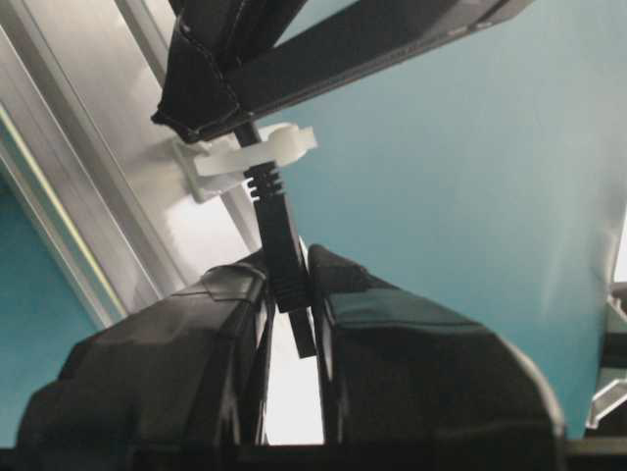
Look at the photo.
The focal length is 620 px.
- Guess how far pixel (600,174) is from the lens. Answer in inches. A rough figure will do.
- 14 inches.
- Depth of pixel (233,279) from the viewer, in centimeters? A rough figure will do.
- 12 centimeters.
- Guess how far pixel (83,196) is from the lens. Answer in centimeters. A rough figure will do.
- 16 centimeters.
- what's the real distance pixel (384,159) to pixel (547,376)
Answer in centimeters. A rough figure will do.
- 14 centimeters.
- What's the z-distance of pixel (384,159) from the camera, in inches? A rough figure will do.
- 10 inches.
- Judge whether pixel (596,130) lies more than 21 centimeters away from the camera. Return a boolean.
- True
